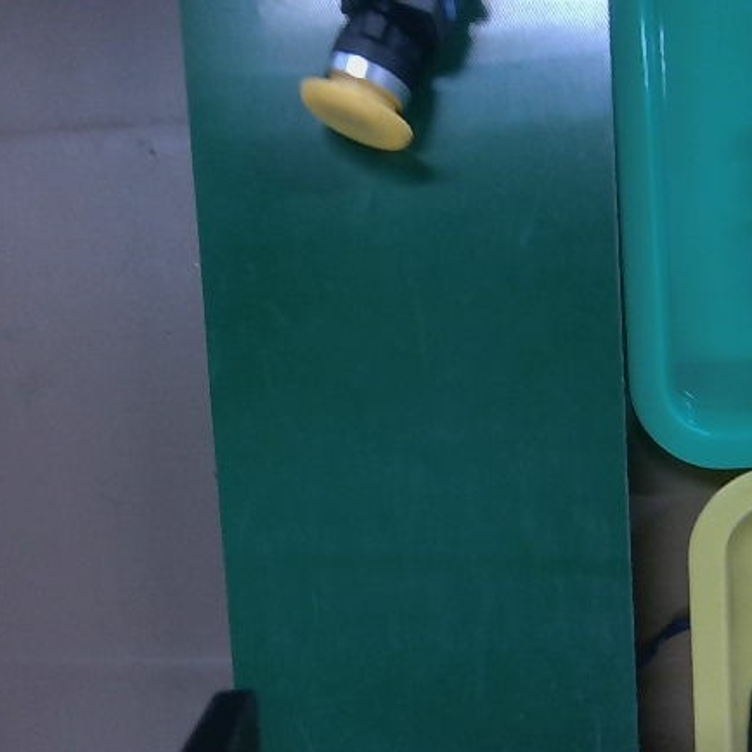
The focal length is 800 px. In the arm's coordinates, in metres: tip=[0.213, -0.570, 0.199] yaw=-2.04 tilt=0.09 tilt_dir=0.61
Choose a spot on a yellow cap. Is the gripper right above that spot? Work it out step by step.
Yellow cap: pixel (357, 108)
Spot straight below the gripper: (502, 559)
Offset right in the image ≈ -0.044 m
Offset up in the image ≈ 0.153 m
Image right, in the arm's axes = (cos(yaw), sin(yaw)) = (cos(-2.04), sin(-2.04)) = (-0.452, -0.892)
Image up, in the arm's axes = (-sin(yaw), cos(yaw)) = (0.892, -0.452)
Move = offset right × image right + offset up × image up = -0.044 × (-0.452, -0.892) + 0.153 × (0.892, -0.452) = (0.156, -0.030) m
New position = tip + move = (0.213, -0.570) + (0.156, -0.030) = (0.369, -0.600) m
Distance to move = √(0.156² + (-0.030)²) = 0.159 m
Lined up (within 0.02 m)? 0.159 ≥ 0.02, so no
